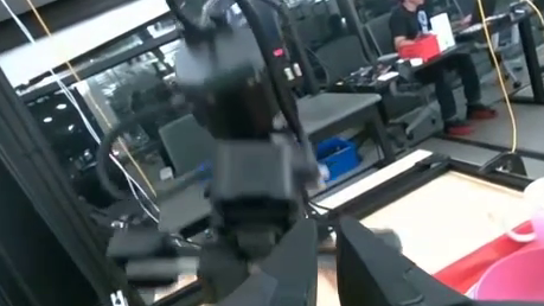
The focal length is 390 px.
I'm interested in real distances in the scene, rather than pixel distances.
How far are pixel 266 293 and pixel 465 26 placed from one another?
3.653 meters

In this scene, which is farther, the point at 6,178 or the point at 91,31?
the point at 91,31

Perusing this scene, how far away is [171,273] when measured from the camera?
0.860 feet

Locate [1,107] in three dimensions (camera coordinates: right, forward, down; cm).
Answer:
(-47.3, 69.1, -7.9)

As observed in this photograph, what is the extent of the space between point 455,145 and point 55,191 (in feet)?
11.375

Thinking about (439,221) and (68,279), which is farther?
(68,279)

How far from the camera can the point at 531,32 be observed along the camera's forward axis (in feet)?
10.962

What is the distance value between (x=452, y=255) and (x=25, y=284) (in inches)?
133.86

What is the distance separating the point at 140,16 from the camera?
4.199 metres

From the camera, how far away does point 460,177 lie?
83.2 centimetres

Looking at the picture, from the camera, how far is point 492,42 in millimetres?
3218

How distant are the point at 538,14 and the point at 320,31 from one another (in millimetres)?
2080

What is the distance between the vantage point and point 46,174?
0.715 metres

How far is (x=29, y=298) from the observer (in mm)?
3033

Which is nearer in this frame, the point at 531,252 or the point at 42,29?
the point at 531,252

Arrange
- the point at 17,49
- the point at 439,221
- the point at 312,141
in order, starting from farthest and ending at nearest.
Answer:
the point at 17,49 > the point at 312,141 > the point at 439,221

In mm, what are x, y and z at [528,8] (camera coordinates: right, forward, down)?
(2086, 3070, -1172)

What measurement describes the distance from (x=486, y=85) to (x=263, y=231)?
457.6cm

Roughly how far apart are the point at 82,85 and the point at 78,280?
77.65 inches

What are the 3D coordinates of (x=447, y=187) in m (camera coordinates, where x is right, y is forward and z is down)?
(0.382, 0.817, 0.076)

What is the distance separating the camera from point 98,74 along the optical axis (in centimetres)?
410.2

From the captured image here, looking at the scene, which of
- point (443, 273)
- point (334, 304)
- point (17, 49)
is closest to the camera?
point (443, 273)

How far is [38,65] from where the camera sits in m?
3.988
